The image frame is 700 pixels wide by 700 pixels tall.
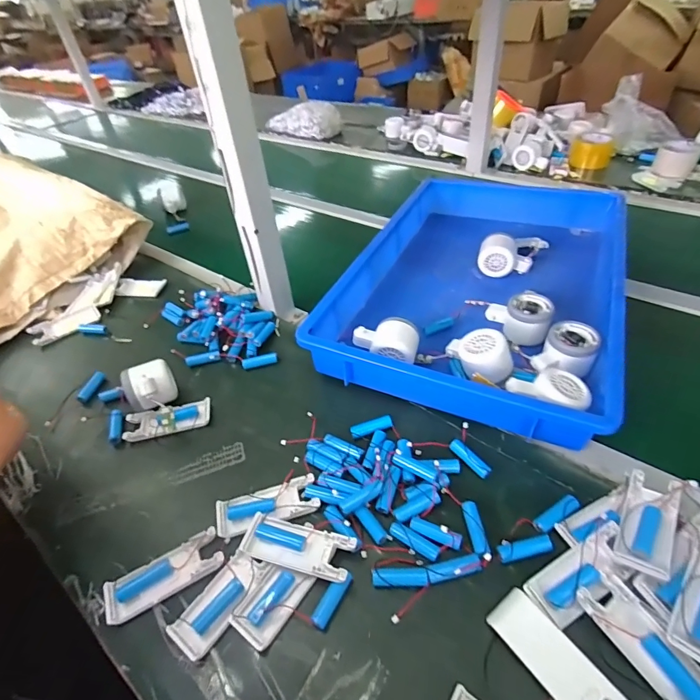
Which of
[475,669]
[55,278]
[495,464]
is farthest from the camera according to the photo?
[55,278]

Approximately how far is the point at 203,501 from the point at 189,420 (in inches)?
4.15

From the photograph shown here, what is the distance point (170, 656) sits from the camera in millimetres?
354

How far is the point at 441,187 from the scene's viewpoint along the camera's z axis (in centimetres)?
84.7

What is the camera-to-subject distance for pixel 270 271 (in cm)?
61.8

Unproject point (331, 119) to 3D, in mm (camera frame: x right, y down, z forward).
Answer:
(-57, -712, 1288)

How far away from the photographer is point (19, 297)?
0.720m

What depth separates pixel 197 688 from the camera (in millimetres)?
338

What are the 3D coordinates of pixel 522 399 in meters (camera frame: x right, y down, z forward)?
(0.183, 0.053, 0.442)

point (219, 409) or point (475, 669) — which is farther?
point (219, 409)

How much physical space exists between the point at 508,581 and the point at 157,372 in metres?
0.455

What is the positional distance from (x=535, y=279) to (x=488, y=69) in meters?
0.513

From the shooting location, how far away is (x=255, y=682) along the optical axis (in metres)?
0.339

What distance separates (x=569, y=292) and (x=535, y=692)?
1.789ft

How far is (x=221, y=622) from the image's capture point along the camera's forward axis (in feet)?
1.199

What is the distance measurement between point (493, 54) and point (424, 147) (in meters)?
0.291

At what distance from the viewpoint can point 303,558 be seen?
0.395 meters

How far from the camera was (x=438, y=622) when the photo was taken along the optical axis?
1.164 feet

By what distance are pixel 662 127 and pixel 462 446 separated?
994mm

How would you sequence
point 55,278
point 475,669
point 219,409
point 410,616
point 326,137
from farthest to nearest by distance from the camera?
point 326,137, point 55,278, point 219,409, point 410,616, point 475,669

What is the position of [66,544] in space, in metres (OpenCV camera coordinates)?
(-0.294, 0.201, 0.432)

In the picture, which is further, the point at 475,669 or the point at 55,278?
the point at 55,278

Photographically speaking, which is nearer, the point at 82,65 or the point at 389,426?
the point at 389,426
